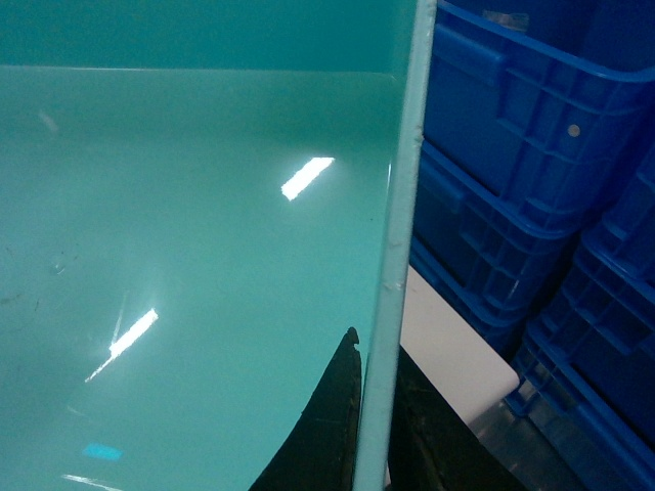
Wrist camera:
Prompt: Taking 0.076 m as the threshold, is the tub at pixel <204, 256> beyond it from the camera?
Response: yes

